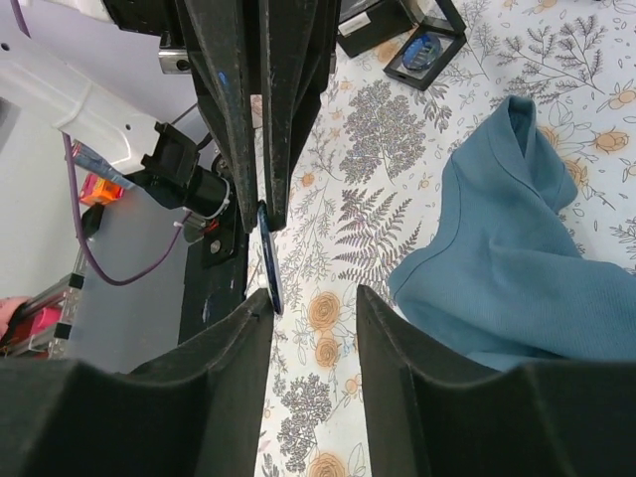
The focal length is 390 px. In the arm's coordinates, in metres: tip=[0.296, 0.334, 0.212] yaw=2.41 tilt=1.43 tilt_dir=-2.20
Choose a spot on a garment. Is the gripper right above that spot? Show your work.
Garment: at (502, 288)
Going straight down, the gripper lands at: (314, 293)
Gap right in the picture ≈ 0.039 m
Gap up in the picture ≈ 0.046 m
Picture right, in the arm's axes = (cos(yaw), sin(yaw)) = (cos(2.41), sin(2.41)) = (-0.744, 0.668)
Picture up, in the arm's axes = (-sin(yaw), cos(yaw)) = (-0.668, -0.744)
Move = gap right × picture right + gap up × picture up = 0.039 × (-0.744, 0.668) + 0.046 × (-0.668, -0.744) = (-0.060, -0.008) m
New position = tip + move = (0.296, 0.334) + (-0.060, -0.008) = (0.236, 0.326) m
Distance to move = √((-0.060)² + (-0.008)²) = 0.061 m
Lined up (within 0.02 m)? 0.061 ≥ 0.02, so no
